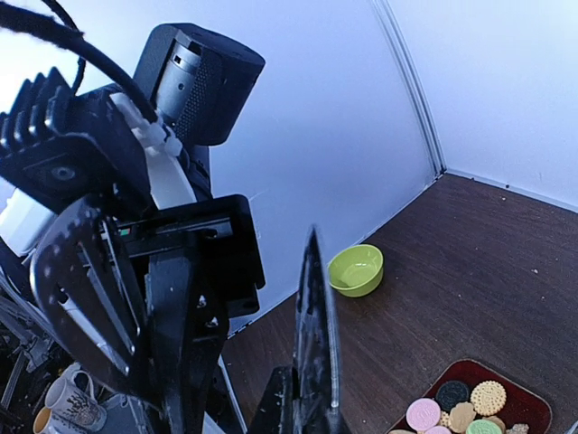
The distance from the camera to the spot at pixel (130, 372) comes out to 3.5 inches.
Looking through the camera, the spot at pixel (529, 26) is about 13.3 inches away.
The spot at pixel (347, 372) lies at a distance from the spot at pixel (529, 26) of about 25.6 inches.
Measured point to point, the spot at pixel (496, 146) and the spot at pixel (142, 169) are 27.7 inches apart.
